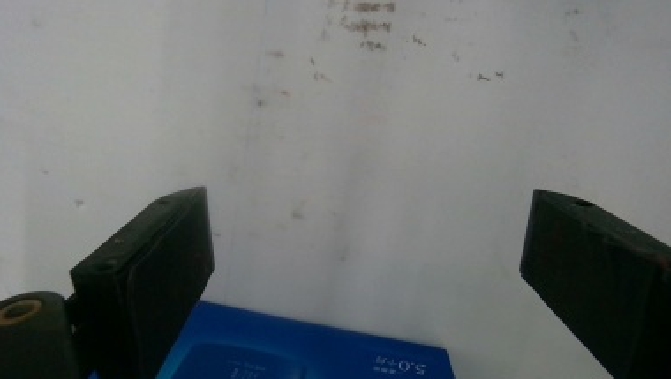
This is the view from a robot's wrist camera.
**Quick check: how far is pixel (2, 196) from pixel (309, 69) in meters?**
Just about 0.240 metres.

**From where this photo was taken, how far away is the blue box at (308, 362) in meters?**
0.227 metres.

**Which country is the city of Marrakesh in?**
Marrakesh is in Morocco.

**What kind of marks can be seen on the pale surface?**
It has scattered dark scuffs and small specks, with a cluster of brownish smudges near the top.

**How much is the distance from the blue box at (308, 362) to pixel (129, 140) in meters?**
0.184 metres

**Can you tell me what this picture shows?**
It shows a robot gripper's two dark jaws over a whitish surface, with part of a blue box at the bottom edge.

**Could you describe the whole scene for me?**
The camera looks at a pale, slightly dirty surface that fills most of the view. Dark gripper fingers come in from the left and right sides. At the bottom, a blue box with some light printing is only partly in view.

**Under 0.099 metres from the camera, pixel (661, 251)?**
yes

